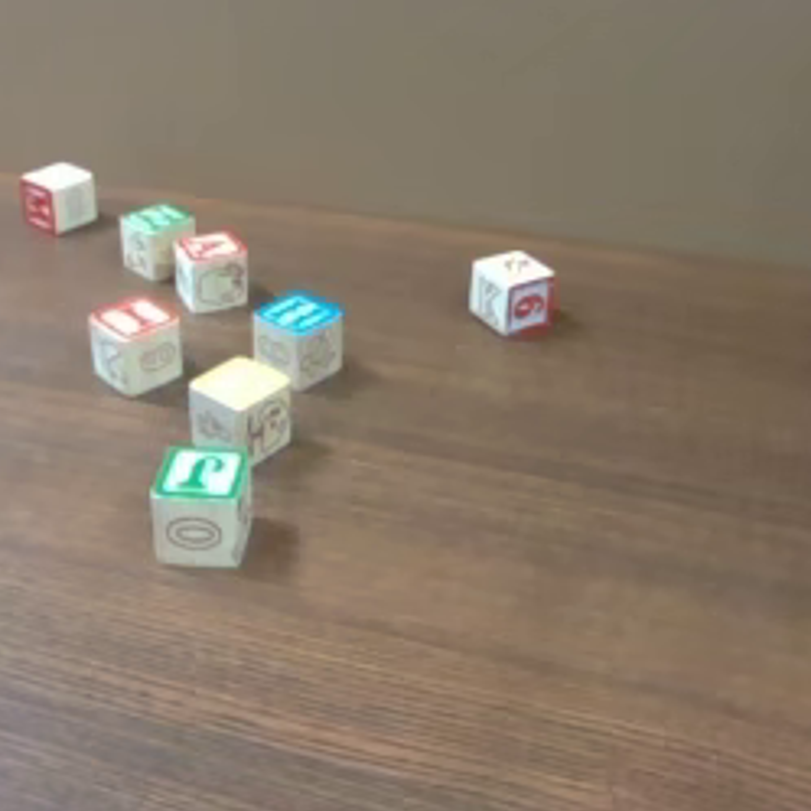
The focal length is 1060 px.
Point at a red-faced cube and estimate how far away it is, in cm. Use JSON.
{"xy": [509, 278], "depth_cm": 51.8}
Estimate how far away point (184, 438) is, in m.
0.437
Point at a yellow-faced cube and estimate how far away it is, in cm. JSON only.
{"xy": [242, 392], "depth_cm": 41.6}
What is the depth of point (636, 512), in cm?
40.3
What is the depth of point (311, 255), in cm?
60.1
